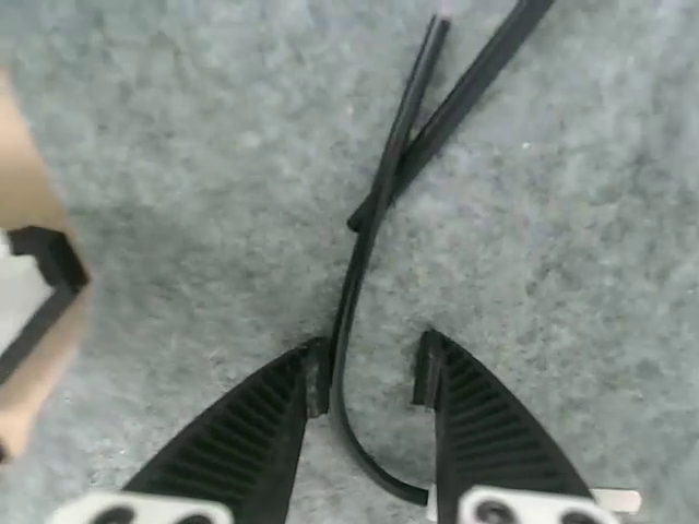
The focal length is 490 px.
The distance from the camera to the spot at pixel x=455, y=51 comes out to 91 millimeters.
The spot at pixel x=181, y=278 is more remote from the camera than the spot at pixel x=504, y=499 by 40 millimeters.
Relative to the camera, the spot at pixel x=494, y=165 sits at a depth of 101 millimeters.
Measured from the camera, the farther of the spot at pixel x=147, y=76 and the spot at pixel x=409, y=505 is the spot at pixel x=409, y=505.
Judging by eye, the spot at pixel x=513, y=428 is 91 millimeters from the camera.
